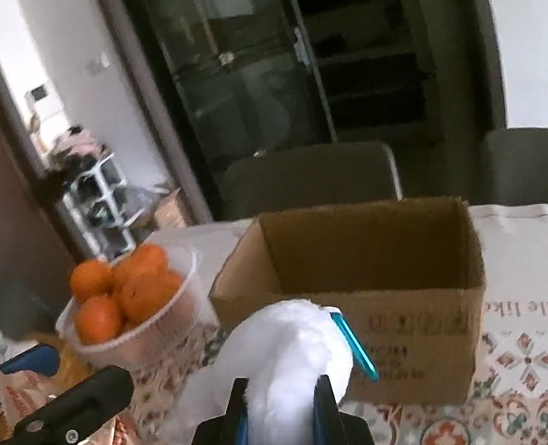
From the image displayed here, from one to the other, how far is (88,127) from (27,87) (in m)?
0.474

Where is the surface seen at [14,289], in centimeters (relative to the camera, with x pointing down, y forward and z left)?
(14.4, 79.6, 69.3)

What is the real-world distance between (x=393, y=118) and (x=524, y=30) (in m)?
0.750

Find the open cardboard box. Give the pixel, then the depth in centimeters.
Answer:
(370, 299), 25.7 centimeters

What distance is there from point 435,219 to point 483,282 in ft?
0.443

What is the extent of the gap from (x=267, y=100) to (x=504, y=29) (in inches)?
40.97

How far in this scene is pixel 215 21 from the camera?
1466 mm

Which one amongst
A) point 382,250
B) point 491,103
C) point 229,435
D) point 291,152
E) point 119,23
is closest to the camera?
point 229,435

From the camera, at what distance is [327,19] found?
4.674 ft

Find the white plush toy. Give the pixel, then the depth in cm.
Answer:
[286,359], 10.2 cm

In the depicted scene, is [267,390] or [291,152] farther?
[291,152]

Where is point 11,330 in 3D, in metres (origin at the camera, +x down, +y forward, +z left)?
(0.238, 0.734, 0.673)

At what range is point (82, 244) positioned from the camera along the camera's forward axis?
196.6cm

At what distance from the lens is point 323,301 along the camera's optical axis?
0.894ft

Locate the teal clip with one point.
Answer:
(355, 347)

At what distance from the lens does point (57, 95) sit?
1803 millimetres

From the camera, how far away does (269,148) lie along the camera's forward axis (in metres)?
1.741

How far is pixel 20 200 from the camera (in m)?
1.734

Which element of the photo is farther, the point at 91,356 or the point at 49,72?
the point at 49,72

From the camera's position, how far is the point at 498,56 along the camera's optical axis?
106.1cm
